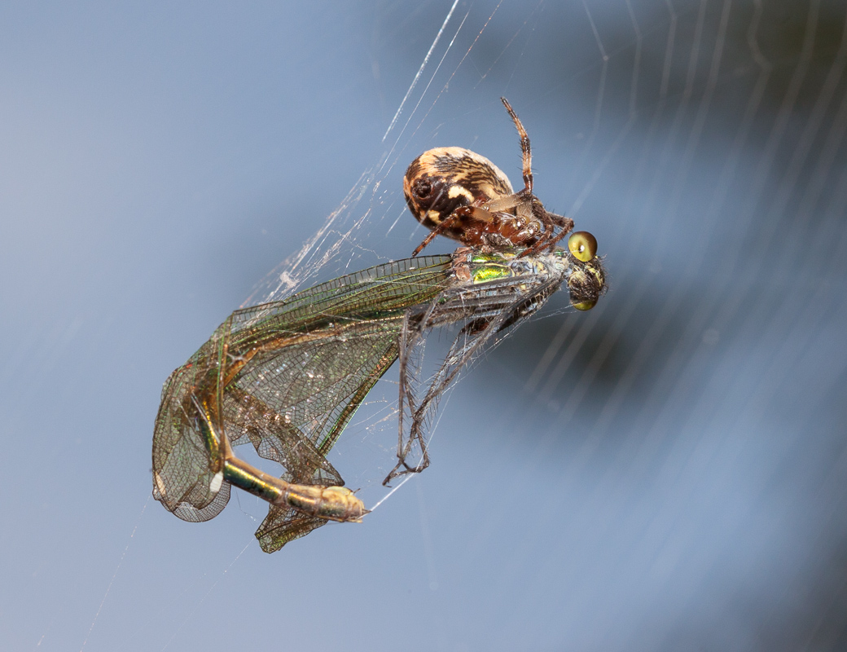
need distance the damselfly seen at (332, 376) to the spider seen at (480, 201)
Approximately 1.8 cm.
Grasp planning: width of the damselfly seen at (332, 376)?
1.2 cm wide.
